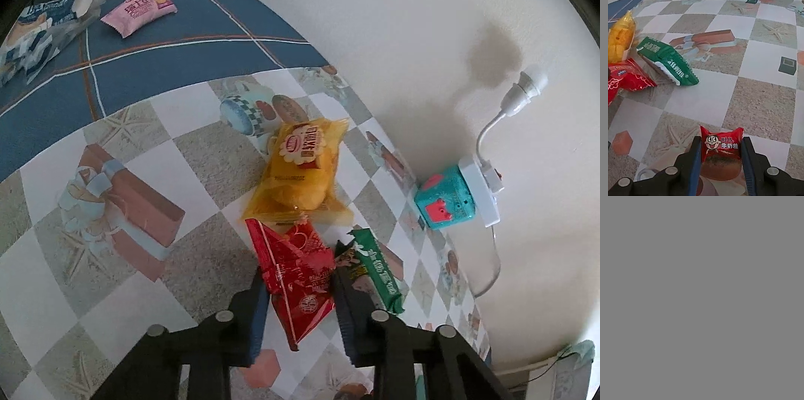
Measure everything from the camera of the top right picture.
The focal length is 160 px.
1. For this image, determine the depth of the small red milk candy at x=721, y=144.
about 0.114 meters
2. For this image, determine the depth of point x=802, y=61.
about 0.166 meters
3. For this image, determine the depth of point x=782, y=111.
about 0.143 meters
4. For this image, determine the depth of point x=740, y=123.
about 0.146 meters
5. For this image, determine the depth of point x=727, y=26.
about 0.223 meters
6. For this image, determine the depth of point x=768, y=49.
about 0.185 meters
